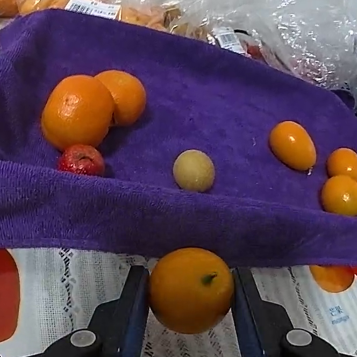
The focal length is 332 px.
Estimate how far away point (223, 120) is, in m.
0.266
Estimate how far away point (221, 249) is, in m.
0.157
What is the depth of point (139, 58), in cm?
27.7
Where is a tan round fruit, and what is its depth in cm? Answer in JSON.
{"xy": [193, 170], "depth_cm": 18.0}
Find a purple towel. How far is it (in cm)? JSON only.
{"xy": [173, 87], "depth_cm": 27.7}
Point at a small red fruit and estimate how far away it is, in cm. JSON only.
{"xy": [82, 160], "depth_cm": 15.4}
